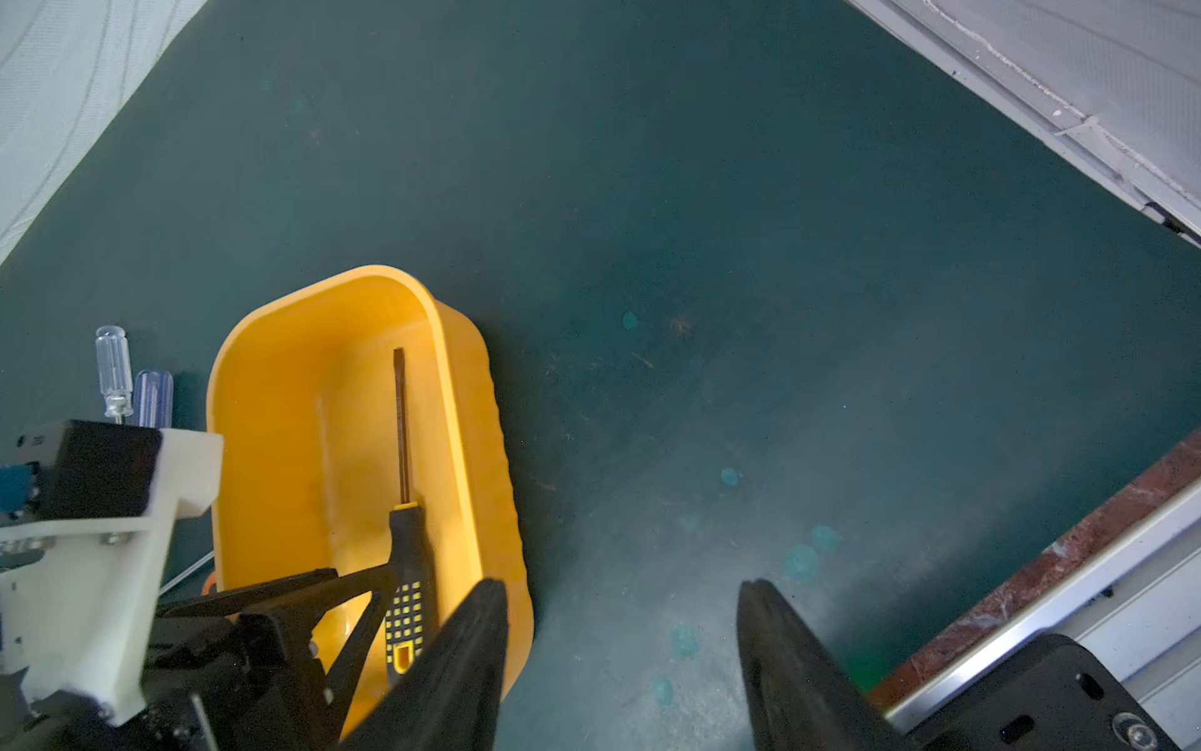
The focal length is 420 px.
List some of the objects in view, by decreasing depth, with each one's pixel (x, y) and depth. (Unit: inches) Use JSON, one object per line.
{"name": "yellow plastic bin", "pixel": [301, 392], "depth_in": 12.0}
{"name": "black yellow screwdriver", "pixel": [411, 619], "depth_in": 10.2}

